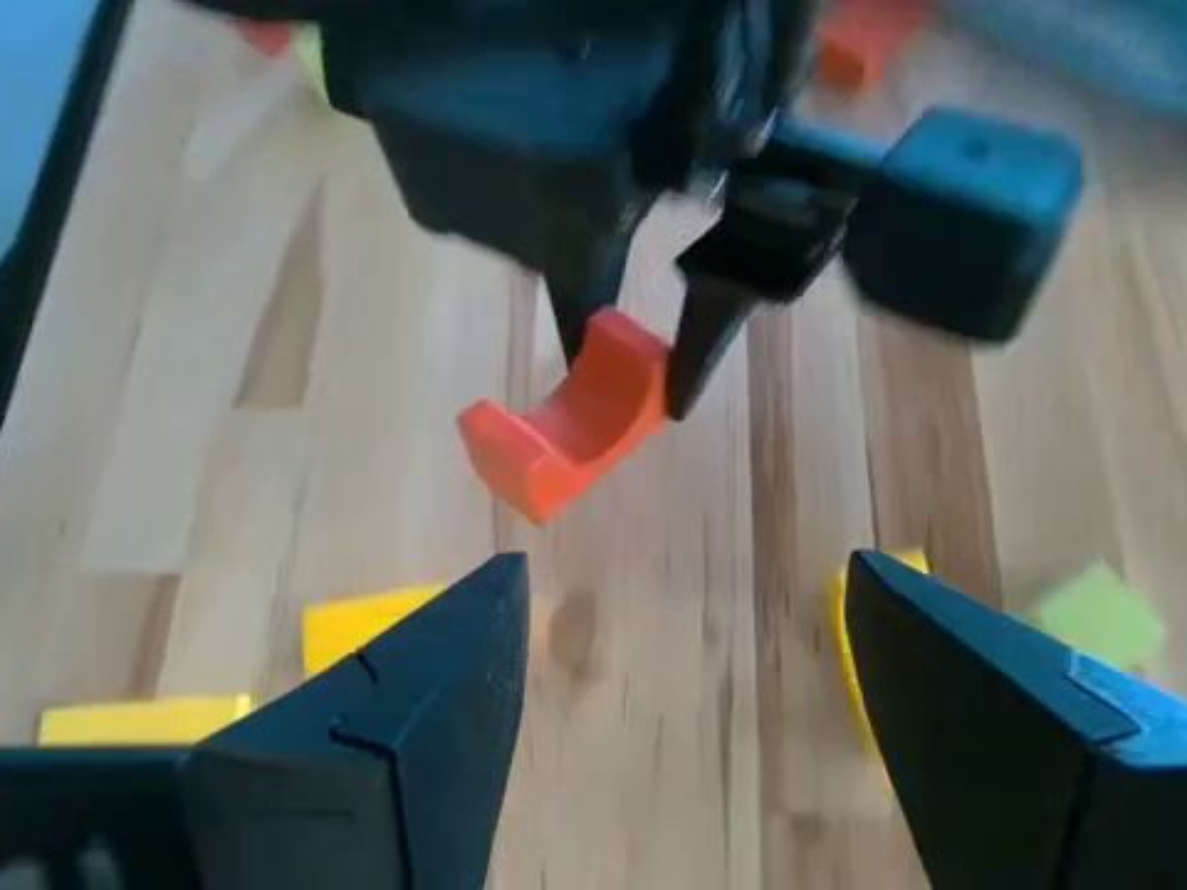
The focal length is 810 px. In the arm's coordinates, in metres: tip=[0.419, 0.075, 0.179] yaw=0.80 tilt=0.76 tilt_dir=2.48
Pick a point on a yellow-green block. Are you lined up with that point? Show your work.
Yellow-green block: at (1096, 616)
Spot straight below the gripper: (705, 704)
Gap right in the image ~ 0.126 m
Gap up in the image ~ 0.023 m
Image right, in the arm's axes = (cos(yaw), sin(yaw)) = (cos(0.80), sin(0.80)) = (0.697, 0.717)
Image up, in the arm's axes = (-sin(yaw), cos(yaw)) = (-0.717, 0.697)
Move = gap right * image right + gap up * image up = 0.126 * (0.697, 0.717) + 0.023 * (-0.717, 0.697) = (0.071, 0.106) m
Goal = tip + move = (0.419, 0.075) + (0.071, 0.106) = (0.490, 0.181) m
Distance to move = sqrt(0.071**2 + 0.106**2) = 0.128 m
Lined up (within 0.02 m)? 0.128 >= 0.02, so no
